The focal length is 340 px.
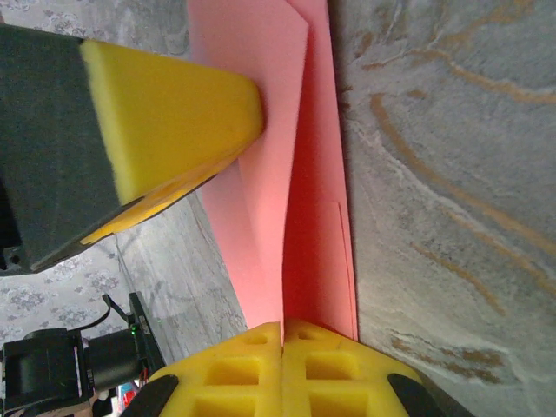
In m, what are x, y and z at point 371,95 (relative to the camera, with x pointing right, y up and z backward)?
(0.018, 0.023, -0.067)

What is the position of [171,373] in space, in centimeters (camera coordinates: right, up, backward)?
(-2.1, -3.2, -6.5)

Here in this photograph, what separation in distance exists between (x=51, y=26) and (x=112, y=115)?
24.65 inches

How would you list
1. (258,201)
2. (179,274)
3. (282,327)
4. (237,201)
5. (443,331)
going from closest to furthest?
1. (443,331)
2. (282,327)
3. (258,201)
4. (237,201)
5. (179,274)

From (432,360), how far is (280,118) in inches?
2.50

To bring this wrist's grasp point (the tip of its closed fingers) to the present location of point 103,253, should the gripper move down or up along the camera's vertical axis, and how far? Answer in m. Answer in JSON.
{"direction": "down", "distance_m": 0.052}

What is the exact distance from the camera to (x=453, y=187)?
0.181ft

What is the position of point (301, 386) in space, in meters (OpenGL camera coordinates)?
(0.004, -0.032, -0.060)

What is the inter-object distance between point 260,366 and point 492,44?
6.8cm

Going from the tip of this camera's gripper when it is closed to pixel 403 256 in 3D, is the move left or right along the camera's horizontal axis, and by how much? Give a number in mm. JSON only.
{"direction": "right", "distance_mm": 23}

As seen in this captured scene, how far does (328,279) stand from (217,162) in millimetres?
41

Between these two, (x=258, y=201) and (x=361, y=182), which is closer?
(x=361, y=182)

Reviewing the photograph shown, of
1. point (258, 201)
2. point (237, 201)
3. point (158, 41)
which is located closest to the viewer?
point (258, 201)

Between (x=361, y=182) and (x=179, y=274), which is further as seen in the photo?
(x=179, y=274)

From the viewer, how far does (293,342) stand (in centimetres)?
7.6

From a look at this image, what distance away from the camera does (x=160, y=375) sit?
0.213 feet

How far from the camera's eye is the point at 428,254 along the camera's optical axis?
0.199 ft

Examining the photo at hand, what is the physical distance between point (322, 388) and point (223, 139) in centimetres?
5.7

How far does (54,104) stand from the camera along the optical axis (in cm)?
7.3

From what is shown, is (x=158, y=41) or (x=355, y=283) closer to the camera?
(x=355, y=283)

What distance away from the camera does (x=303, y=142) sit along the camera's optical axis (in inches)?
3.23

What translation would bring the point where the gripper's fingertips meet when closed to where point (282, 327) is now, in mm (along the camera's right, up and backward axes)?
(0, 7, 13)

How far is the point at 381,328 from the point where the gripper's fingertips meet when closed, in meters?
0.031

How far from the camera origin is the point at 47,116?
0.074 m

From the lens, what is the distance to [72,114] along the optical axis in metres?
0.073

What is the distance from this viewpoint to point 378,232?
0.071 meters

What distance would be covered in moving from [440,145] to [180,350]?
0.874 ft
